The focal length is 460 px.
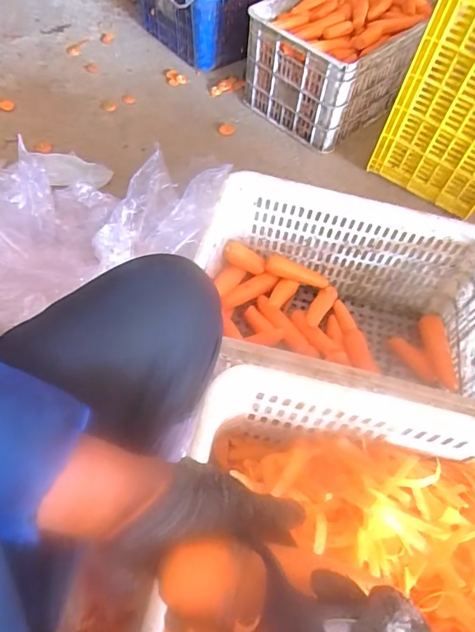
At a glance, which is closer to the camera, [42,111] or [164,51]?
[42,111]

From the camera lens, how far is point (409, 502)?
602 mm

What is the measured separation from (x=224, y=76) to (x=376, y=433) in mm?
1256

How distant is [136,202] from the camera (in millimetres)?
816

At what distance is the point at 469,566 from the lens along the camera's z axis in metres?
0.58

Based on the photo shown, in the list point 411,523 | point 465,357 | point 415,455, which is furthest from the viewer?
point 465,357

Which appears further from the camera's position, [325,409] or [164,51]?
[164,51]

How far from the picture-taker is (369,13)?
4.040ft

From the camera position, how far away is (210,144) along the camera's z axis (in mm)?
1275

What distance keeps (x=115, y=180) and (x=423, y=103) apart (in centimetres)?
80.3

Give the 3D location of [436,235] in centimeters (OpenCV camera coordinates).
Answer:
(36.3, -14.8, 82.3)

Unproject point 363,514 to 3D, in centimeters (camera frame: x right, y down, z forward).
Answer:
(15.6, 24.4, 57.6)

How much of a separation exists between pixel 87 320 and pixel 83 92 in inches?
46.88

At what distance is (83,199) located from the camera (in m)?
0.88

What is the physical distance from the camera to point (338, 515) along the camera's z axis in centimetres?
58.3

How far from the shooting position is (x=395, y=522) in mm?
579

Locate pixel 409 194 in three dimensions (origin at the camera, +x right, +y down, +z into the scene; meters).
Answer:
(0.468, -0.332, 1.220)

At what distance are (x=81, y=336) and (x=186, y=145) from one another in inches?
39.52

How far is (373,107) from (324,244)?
652mm

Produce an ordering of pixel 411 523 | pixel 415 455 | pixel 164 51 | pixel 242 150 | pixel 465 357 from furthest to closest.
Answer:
1. pixel 164 51
2. pixel 242 150
3. pixel 465 357
4. pixel 415 455
5. pixel 411 523

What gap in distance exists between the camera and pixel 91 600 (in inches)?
23.23

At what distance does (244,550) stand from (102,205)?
2.440 ft

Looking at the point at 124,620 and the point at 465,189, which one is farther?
the point at 465,189
